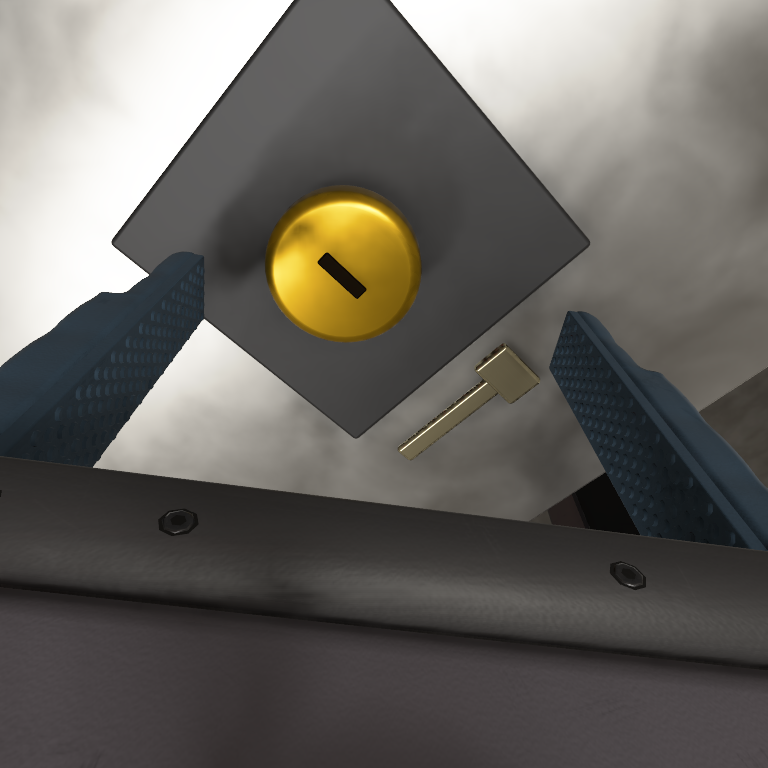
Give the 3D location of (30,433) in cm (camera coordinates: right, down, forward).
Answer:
(-6.2, 0.9, 10.1)

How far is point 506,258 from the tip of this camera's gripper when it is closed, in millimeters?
53

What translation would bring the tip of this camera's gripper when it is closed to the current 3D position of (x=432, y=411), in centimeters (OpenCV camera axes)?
(2.2, 3.8, 5.8)

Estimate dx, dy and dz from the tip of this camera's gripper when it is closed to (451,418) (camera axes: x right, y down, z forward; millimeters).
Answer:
(31, 41, 55)

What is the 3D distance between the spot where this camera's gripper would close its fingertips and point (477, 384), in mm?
68

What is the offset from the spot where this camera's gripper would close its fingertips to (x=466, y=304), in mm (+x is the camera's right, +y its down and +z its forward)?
(33, -6, 20)

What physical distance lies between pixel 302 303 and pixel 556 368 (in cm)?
9.4

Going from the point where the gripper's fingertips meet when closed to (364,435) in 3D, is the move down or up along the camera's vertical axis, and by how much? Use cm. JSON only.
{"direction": "down", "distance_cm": 5.0}

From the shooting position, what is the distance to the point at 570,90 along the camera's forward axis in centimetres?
19.7

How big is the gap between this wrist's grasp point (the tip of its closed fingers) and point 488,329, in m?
0.050

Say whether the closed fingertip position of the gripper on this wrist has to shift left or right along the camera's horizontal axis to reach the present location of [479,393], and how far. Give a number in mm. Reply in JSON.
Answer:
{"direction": "right", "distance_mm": 42}

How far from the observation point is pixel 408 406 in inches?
10.38

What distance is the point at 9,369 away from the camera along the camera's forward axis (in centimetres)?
11.5

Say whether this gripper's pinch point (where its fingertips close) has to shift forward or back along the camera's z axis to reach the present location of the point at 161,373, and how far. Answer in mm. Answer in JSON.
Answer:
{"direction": "back", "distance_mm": 41}

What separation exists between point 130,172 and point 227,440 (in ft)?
0.408

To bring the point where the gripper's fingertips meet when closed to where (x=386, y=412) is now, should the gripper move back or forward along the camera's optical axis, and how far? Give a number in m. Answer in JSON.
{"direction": "forward", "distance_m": 0.047}

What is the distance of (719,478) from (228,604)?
0.105 meters

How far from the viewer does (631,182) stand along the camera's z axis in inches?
8.36

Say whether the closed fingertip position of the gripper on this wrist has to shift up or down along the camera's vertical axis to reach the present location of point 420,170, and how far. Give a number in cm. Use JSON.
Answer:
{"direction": "up", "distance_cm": 5.0}

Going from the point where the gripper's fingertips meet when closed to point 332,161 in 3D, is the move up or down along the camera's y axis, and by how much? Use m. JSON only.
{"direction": "up", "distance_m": 0.053}
